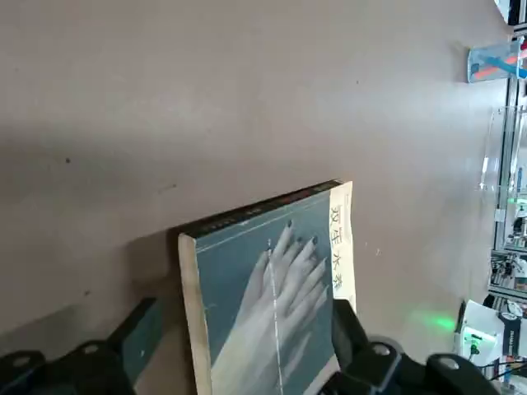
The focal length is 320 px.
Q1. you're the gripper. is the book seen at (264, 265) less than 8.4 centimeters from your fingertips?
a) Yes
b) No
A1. a

